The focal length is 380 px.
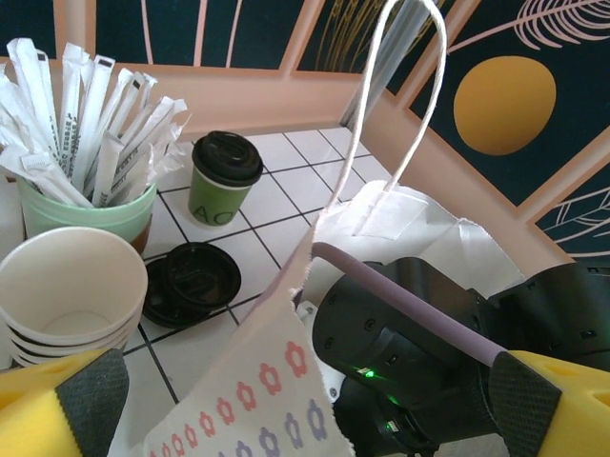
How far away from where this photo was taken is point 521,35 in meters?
0.647

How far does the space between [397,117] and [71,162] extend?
0.694m

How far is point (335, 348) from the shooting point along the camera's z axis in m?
0.186

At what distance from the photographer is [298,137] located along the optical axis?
0.774 m

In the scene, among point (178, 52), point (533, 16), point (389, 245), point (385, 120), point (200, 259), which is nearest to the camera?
point (389, 245)

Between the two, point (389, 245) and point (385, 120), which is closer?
point (389, 245)

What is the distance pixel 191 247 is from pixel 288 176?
0.909 ft

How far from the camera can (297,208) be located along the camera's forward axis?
63.0cm

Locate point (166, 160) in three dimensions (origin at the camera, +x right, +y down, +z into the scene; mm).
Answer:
(-106, -54, 290)

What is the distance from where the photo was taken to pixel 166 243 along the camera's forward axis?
48.2 centimetres

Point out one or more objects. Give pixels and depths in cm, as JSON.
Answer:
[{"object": "straw holder", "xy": [86, 213], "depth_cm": 28.8}]

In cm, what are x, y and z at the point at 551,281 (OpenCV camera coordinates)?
(12.8, 2.6, 19.2)

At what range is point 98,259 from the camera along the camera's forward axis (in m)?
0.298

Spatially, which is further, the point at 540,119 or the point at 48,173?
the point at 540,119

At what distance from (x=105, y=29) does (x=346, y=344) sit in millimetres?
488

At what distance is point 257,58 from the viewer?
0.631m

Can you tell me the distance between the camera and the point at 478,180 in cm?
75.5

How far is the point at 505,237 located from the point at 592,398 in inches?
29.75
